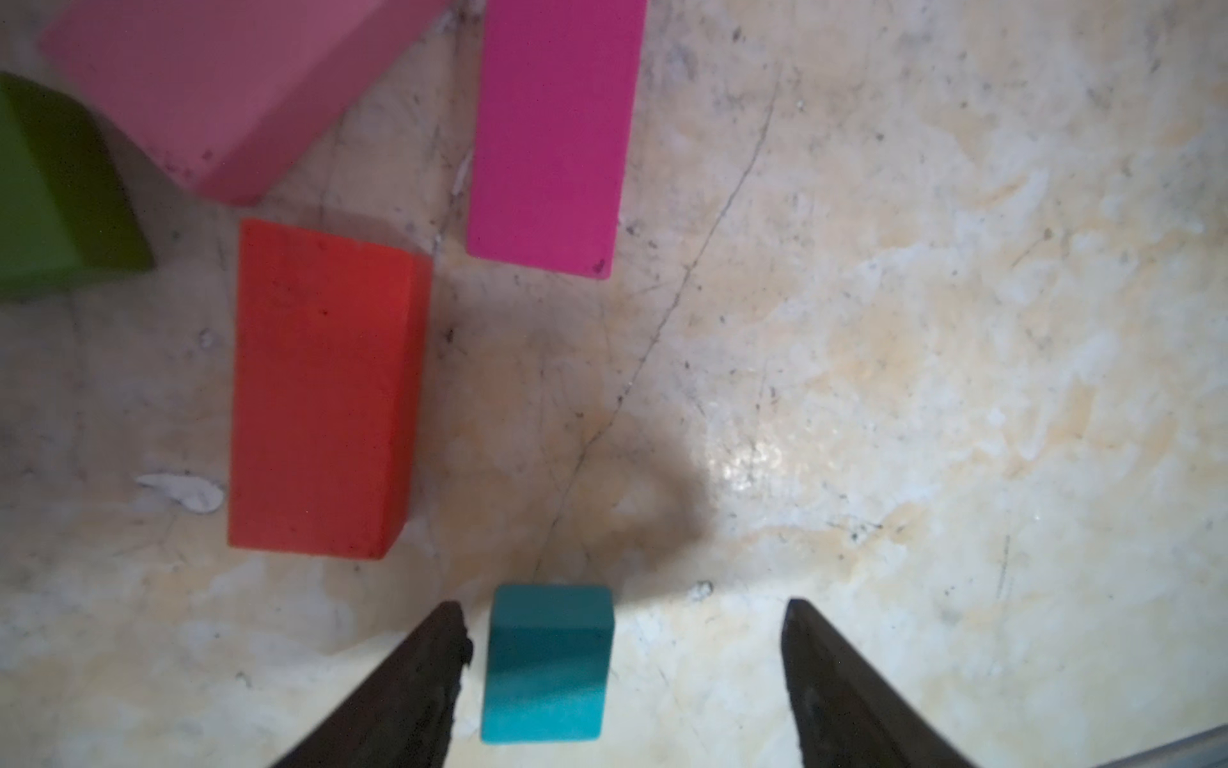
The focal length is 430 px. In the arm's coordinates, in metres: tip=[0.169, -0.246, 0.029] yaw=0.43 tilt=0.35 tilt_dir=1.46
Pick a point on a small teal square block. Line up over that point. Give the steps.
Small teal square block: at (546, 665)
Spot straight below the gripper: (604, 566)
Error right in the image ≈ -0.016 m
Error up in the image ≈ -0.014 m
Image right, in the arm's axes = (cos(yaw), sin(yaw)) = (cos(0.43), sin(0.43)) = (0.909, 0.417)
Image up, in the arm's axes = (-sin(yaw), cos(yaw)) = (-0.417, 0.909)
Move = error right × image right + error up × image up = -0.016 × (0.909, 0.417) + (-0.014) × (-0.417, 0.909) = (-0.009, -0.019) m
Goal = tip + move = (0.169, -0.246) + (-0.009, -0.019) = (0.160, -0.265) m
Length of the move = √((-0.009)² + (-0.019)²) = 0.021 m
Lined up before moving (within 0.02 m)? 0.021 ≥ 0.02, so no
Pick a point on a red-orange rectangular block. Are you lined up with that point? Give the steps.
Red-orange rectangular block: at (327, 393)
Spot straight below the gripper: (604, 566)
Error right in the image ≈ -0.055 m
Error up in the image ≈ 0.050 m
Image right, in the arm's axes = (cos(yaw), sin(yaw)) = (cos(0.43), sin(0.43)) = (0.909, 0.417)
Image up, in the arm's axes = (-sin(yaw), cos(yaw)) = (-0.417, 0.909)
Move = error right × image right + error up × image up = -0.055 × (0.909, 0.417) + 0.050 × (-0.417, 0.909) = (-0.071, 0.023) m
Goal = tip + move = (0.169, -0.246) + (-0.071, 0.023) = (0.098, -0.223) m
Length of the move = √((-0.071)² + 0.023²) = 0.075 m
Lined up (within 0.02 m)? 0.075 ≥ 0.02, so no
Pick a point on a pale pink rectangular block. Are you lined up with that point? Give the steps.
Pale pink rectangular block: at (218, 86)
Spot straight below the gripper: (604, 566)
Error right in the image ≈ -0.066 m
Error up in the image ≈ 0.098 m
Image right, in the arm's axes = (cos(yaw), sin(yaw)) = (cos(0.43), sin(0.43)) = (0.909, 0.417)
Image up, in the arm's axes = (-sin(yaw), cos(yaw)) = (-0.417, 0.909)
Move = error right × image right + error up × image up = -0.066 × (0.909, 0.417) + 0.098 × (-0.417, 0.909) = (-0.101, 0.062) m
Goal = tip + move = (0.169, -0.246) + (-0.101, 0.062) = (0.068, -0.184) m
Length of the move = √((-0.101)² + 0.062²) = 0.119 m
Lined up (within 0.02 m)? 0.119 ≥ 0.02, so no
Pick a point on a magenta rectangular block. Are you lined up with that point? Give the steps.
Magenta rectangular block: at (551, 133)
Spot straight below the gripper: (604, 566)
Error right in the image ≈ -0.012 m
Error up in the image ≈ 0.094 m
Image right, in the arm's axes = (cos(yaw), sin(yaw)) = (cos(0.43), sin(0.43)) = (0.909, 0.417)
Image up, in the arm's axes = (-sin(yaw), cos(yaw)) = (-0.417, 0.909)
Move = error right × image right + error up × image up = -0.012 × (0.909, 0.417) + 0.094 × (-0.417, 0.909) = (-0.050, 0.080) m
Goal = tip + move = (0.169, -0.246) + (-0.050, 0.080) = (0.119, -0.166) m
Length of the move = √((-0.050)² + 0.080²) = 0.094 m
Lined up (within 0.02 m)? 0.094 ≥ 0.02, so no
